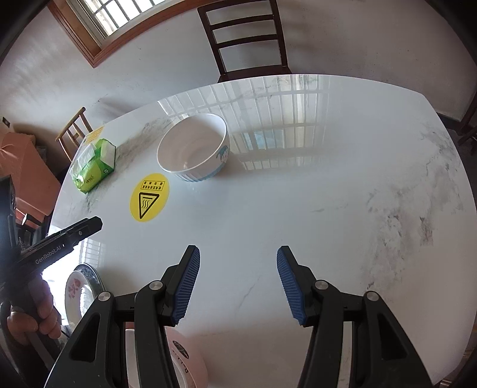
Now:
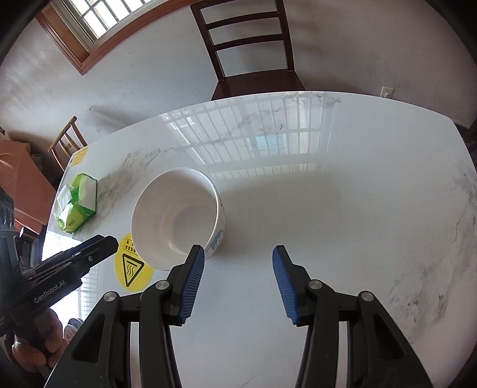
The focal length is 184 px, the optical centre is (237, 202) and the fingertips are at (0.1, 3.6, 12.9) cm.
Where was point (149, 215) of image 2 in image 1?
[171, 149]
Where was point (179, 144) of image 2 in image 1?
[190, 113]
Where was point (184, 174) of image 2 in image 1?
[199, 119]
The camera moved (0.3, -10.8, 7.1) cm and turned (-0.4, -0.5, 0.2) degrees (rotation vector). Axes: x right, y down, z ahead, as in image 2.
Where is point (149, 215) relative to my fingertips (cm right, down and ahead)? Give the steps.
Same point in image 1: (171, 149)
Lens distortion: too large to triangulate
Estimated depth ≈ 21.4 cm
Right of the camera ≈ -11.1 cm
Down from the camera ≈ 1.6 cm
Offset = (right, down, depth) − fingertips = (-11.1, 1.6, 21.4) − (0.1, 3.6, 12.9) = (-11.2, -2.0, 8.5) cm
Is that point where the fingertips would close? no
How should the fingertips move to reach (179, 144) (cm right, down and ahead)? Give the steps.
Same point in image 1: (190, 113)
Lens distortion: too large to triangulate
Estimated depth ≈ 31.4 cm
Right of the camera ≈ -10.6 cm
Down from the camera ≈ -10.7 cm
Offset = (right, down, depth) − fingertips = (-10.6, -10.7, 31.4) − (0.1, 3.6, 12.9) = (-10.7, -14.3, 18.5) cm
Is that point where the fingertips would close? no
